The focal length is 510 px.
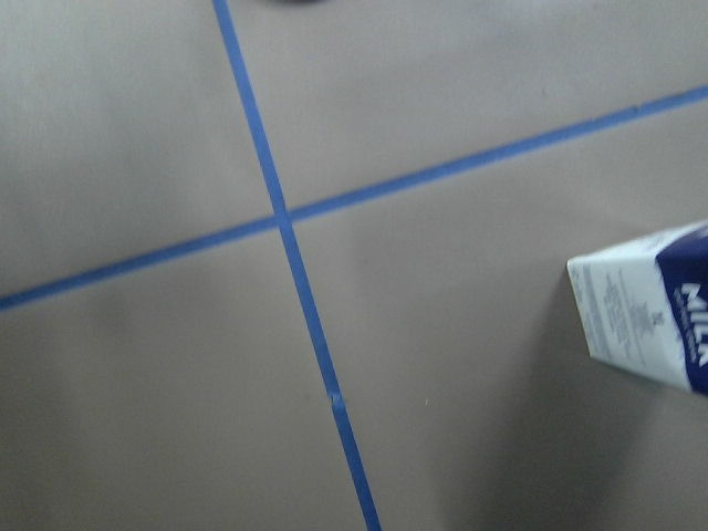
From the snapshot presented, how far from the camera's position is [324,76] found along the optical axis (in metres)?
0.370

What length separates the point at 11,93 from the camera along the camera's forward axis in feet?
1.224

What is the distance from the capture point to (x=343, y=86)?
0.370 m

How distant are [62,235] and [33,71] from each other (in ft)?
0.399

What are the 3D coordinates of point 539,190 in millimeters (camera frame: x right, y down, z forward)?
(132, -56, 368)

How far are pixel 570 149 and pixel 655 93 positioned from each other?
7.3cm

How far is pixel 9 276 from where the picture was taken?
37.3cm

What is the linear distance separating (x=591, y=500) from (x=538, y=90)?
296 mm

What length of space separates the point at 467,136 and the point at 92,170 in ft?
0.892

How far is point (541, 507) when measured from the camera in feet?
1.201

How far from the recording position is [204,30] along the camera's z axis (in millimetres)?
372

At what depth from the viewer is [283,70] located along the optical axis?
0.371 m

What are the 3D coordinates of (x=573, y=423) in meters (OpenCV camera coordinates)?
(0.156, 0.110, 0.366)

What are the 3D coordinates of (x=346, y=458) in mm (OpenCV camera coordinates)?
(-6, 136, 369)

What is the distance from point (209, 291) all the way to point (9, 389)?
163 millimetres

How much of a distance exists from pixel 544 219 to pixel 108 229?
31.4 centimetres

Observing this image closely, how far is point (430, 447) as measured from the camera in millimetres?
368

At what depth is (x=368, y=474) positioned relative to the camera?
36.8 centimetres
